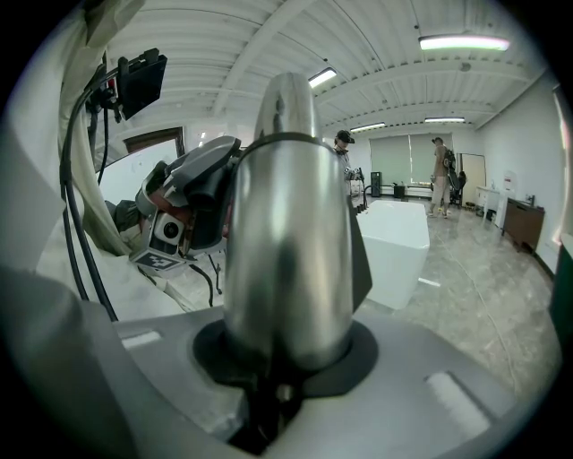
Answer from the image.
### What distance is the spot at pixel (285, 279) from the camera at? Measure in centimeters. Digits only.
5.9

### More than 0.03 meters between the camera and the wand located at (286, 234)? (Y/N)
Y

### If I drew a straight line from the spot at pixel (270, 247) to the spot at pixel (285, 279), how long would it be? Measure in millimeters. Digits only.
16

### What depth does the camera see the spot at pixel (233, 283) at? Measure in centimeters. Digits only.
6.5

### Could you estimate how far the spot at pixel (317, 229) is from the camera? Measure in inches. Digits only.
2.4

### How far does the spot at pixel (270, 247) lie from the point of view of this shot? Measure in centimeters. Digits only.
6.1

